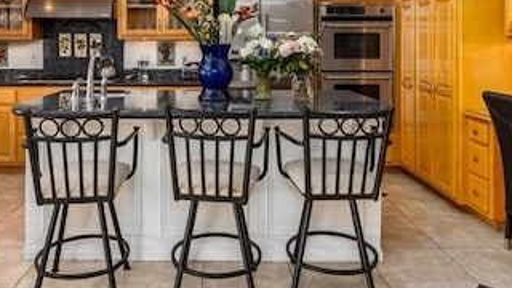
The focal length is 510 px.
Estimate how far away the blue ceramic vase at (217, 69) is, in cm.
334.0
